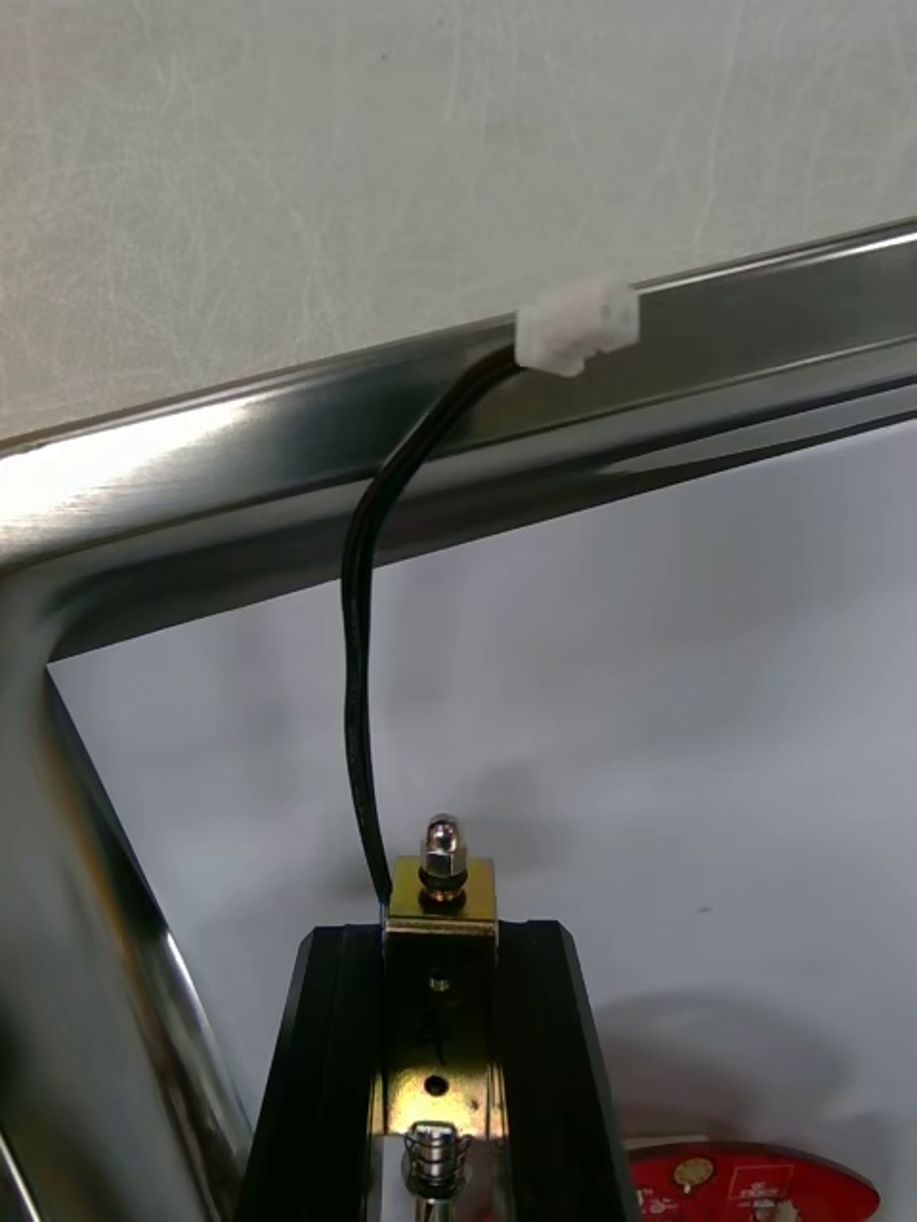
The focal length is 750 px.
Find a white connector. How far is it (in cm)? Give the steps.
Position in the image: (579, 329)
Edges: (514, 360), (637, 294)
Apparent span = sqrt((637 - 514)^2 + (360 - 294)^2) = 140 px
Physical span ≈ 1.4 cm
Depth = focal length * physical span / apparent span = 750 * 1.4 / 140 = 7.5 cm
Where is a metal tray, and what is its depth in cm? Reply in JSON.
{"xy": [228, 451], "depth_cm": 7.5}
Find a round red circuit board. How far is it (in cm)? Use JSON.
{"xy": [755, 1180], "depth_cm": 11.4}
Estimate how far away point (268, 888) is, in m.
0.113
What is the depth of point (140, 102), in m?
0.095
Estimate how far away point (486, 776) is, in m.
0.113
